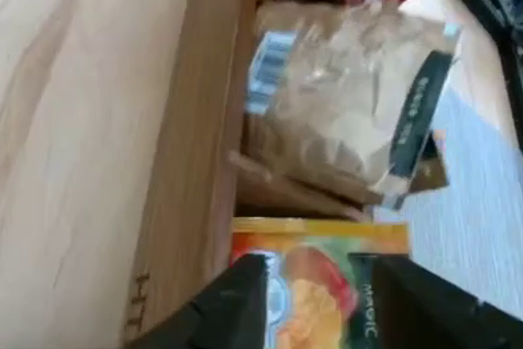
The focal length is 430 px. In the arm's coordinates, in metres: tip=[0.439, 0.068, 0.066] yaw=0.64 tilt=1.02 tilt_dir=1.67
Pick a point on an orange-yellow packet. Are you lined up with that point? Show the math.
Orange-yellow packet: at (316, 308)
Where the gripper would land if it went straight down: (182, 305)
Gap right in the image ~ 0.017 m
Gap up in the image ~ -0.007 m
Image right, in the arm's axes = (cos(yaw), sin(yaw)) = (cos(0.64), sin(0.64)) = (0.802, 0.597)
Image up, in the arm's axes = (-sin(yaw), cos(yaw)) = (-0.597, 0.802)
Move = gap right * image right + gap up * image up = 0.017 * (0.802, 0.597) + (-0.007) * (-0.597, 0.802) = (0.018, 0.005) m
Target = tip + move = (0.439, 0.068) + (0.018, 0.005) = (0.457, 0.073) m
Distance to move = sqrt(0.018**2 + 0.005**2) = 0.019 m
Lined up (within 0.02 m)? 0.019 < 0.02, so yes
